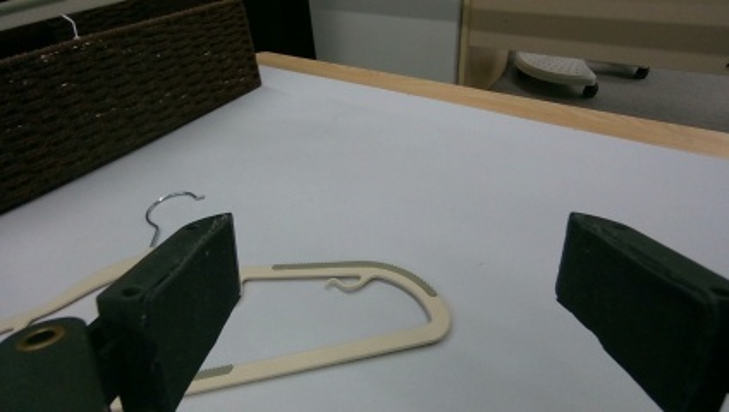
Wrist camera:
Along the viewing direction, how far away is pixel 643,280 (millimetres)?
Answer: About 71mm.
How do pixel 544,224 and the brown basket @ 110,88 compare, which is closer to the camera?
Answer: Pixel 544,224.
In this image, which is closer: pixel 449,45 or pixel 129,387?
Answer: Pixel 129,387.
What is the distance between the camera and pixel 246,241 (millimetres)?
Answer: About 305mm.
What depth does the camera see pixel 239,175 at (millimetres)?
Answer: About 378mm.
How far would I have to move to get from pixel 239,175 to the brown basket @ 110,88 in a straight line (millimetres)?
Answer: About 173mm.
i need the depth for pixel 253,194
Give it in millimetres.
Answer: About 353mm.
